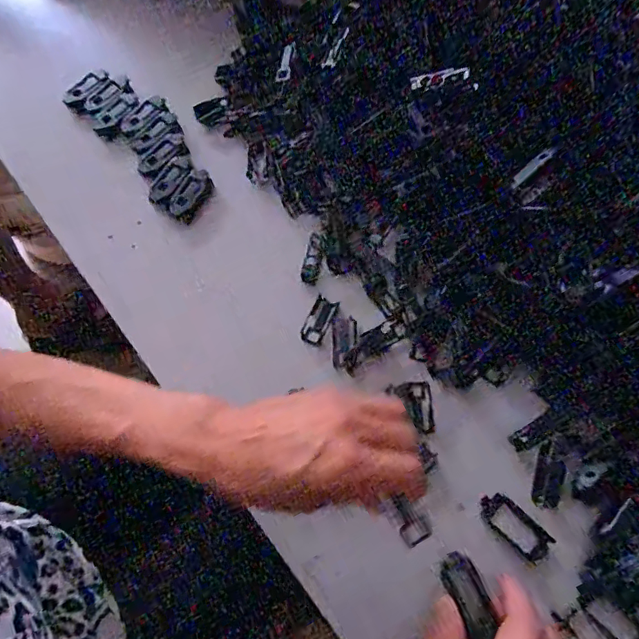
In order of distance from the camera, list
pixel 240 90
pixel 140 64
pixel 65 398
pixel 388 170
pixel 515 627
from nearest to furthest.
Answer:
pixel 515 627, pixel 65 398, pixel 388 170, pixel 240 90, pixel 140 64

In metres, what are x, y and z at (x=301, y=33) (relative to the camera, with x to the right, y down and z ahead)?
(-0.016, -0.260, 0.448)

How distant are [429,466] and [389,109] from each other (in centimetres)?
29.1

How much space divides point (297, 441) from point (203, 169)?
0.283 metres

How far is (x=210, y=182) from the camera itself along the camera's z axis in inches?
17.37

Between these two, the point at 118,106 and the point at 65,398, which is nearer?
the point at 65,398

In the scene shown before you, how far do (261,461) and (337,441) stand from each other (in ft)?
0.141

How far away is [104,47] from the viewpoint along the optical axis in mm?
527

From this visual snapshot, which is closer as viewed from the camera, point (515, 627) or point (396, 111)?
point (515, 627)

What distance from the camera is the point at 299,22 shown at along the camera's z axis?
0.451 m

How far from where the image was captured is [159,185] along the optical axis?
1.419 feet

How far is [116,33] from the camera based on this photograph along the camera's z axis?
52.5cm

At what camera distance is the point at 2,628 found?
0.224 m

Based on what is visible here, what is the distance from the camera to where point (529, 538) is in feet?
1.108

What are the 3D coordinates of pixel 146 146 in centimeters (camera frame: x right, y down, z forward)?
(-15.8, -15.8, 45.2)

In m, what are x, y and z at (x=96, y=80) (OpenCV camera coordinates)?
(-0.213, -0.229, 0.473)

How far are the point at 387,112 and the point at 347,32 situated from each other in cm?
8.5

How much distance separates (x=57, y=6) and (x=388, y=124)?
1.320ft

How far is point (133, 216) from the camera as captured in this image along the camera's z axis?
430 mm

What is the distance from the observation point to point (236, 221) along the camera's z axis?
1.435ft

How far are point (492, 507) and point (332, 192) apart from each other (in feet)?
0.913

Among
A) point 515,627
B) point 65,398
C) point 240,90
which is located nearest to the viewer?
point 515,627

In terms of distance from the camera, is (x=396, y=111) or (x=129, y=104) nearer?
(x=396, y=111)
